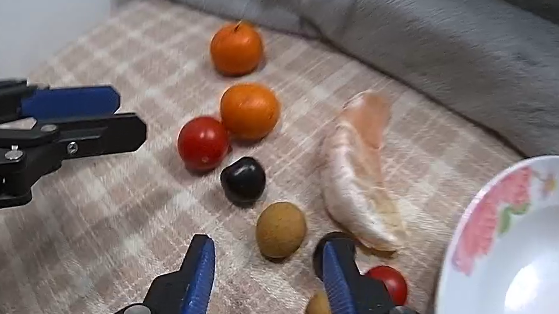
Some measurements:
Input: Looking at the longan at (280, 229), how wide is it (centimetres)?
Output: Approximately 2.5 cm
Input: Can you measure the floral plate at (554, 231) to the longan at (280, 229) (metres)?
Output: Approximately 0.153 m
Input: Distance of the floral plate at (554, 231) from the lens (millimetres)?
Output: Approximately 147 mm
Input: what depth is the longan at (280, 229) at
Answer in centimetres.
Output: Approximately 16.8 cm
